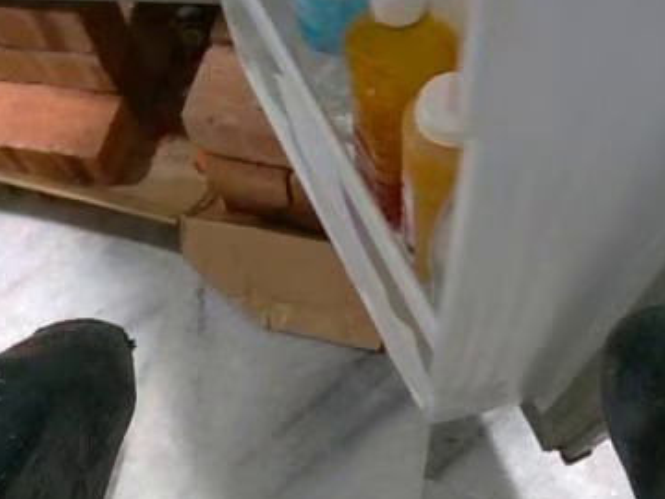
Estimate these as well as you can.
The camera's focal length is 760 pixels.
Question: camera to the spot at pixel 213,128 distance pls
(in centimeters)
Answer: Depth: 74.1 cm.

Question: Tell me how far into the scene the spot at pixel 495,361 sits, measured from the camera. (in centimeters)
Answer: The spot at pixel 495,361 sits about 38.0 cm away.

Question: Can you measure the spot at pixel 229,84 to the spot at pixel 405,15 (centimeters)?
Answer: Best guess: 39.1 cm.

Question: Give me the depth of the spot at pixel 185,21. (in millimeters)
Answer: About 941 mm from the camera.

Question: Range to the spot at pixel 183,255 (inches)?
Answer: I'd say 34.2 in.

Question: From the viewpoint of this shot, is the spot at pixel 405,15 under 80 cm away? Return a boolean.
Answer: true

